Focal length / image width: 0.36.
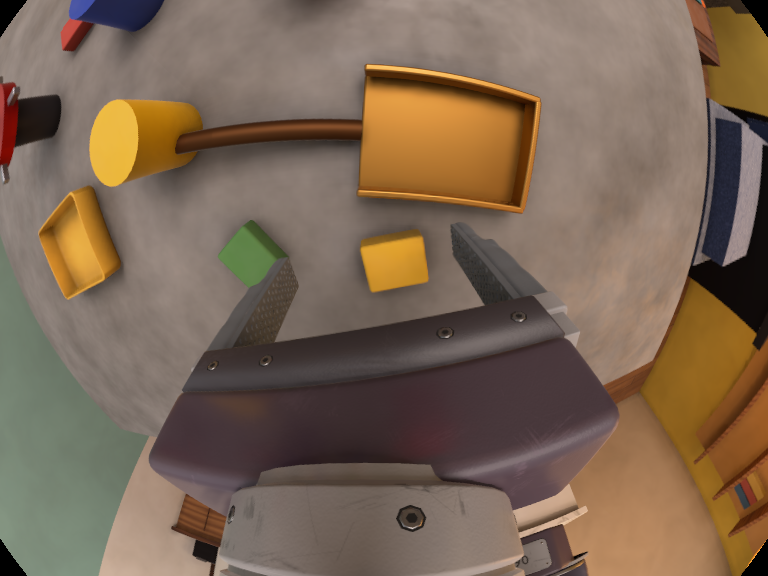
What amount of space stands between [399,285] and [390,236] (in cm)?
4.1

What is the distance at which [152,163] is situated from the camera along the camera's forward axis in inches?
5.09

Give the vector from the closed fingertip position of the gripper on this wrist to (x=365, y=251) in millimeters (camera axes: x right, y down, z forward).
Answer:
(-5, -6, 27)

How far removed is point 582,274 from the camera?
25.5 cm

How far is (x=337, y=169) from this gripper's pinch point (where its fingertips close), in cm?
7.7

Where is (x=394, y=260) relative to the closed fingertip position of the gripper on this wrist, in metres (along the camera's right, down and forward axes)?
(0.017, 0.000, 0.031)

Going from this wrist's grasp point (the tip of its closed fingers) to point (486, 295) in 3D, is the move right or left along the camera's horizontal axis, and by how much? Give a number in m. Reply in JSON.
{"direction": "right", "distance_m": 0.057}

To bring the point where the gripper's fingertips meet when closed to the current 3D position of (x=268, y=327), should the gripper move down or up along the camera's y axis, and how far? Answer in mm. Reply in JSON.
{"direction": "down", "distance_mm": 42}

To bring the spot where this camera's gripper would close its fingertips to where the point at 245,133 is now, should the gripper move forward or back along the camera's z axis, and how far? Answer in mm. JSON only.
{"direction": "back", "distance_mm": 33}

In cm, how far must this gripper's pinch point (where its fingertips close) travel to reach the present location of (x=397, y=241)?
3.4

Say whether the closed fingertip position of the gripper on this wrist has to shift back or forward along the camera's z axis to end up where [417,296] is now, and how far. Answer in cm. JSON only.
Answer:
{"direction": "forward", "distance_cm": 7.5}

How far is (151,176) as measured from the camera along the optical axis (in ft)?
0.60

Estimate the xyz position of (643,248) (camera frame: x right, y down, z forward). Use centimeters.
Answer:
(33.1, -5.0, 23.9)

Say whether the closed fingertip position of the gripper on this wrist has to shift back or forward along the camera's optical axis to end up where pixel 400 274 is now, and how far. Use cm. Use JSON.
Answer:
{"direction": "forward", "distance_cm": 3.8}

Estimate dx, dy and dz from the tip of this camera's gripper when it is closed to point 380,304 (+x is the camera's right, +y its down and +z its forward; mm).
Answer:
(6, 37, 78)

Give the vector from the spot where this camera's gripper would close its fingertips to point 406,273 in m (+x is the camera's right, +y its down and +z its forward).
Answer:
(0.027, 0.010, 0.037)

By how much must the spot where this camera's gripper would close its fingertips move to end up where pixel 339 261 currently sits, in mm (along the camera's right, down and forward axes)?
(-30, -1, 54)

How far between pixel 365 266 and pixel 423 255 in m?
0.05

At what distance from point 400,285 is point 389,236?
0.135 feet

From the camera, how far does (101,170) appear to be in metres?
0.10
